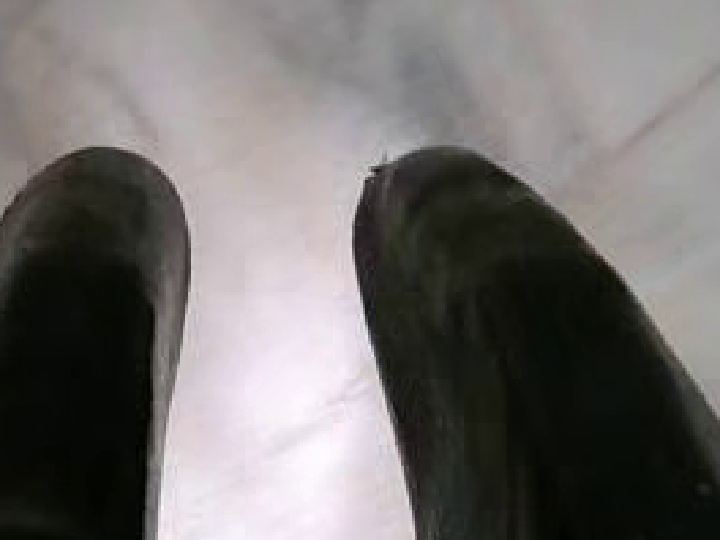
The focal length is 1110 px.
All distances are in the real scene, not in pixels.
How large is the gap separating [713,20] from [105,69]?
36.8 centimetres

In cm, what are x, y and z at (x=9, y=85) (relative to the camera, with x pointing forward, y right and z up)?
(60.1, -19.9, 10.5)

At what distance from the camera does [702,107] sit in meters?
0.690

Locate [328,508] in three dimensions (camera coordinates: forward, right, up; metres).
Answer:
(0.658, -0.020, -0.145)

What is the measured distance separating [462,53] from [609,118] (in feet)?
0.327

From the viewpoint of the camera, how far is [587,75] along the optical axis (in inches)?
26.51

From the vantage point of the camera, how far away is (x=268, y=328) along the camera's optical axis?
0.642 meters

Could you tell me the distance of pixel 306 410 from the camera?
651mm

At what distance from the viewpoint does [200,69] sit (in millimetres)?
624

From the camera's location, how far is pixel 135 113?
0.618 meters

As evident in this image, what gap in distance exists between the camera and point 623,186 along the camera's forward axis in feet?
2.242

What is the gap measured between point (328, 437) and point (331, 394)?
0.027 meters

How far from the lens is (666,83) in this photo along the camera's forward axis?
68.4 cm

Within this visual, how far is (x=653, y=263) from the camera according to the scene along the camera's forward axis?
0.692 metres

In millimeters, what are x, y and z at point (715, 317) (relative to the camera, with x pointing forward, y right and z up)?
(706, 221, -30)
